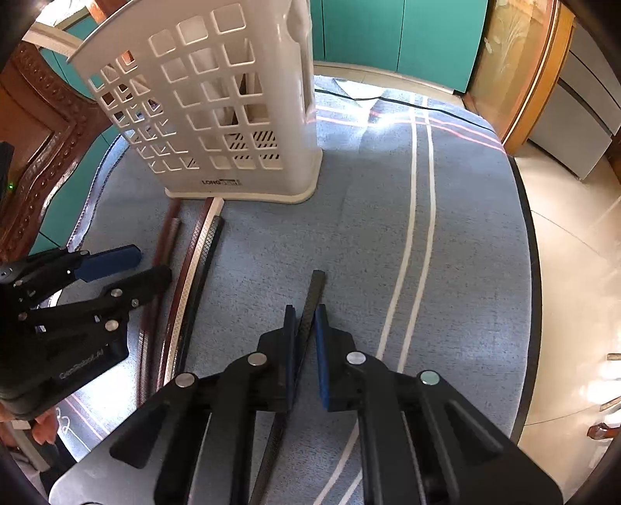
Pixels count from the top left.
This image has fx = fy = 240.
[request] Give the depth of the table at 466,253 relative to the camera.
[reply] Roughly 127 mm.
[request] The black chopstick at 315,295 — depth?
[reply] Roughly 128 mm.
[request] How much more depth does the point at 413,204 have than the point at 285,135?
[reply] Roughly 29 mm.
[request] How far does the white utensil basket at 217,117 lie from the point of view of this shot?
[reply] Roughly 111 mm.
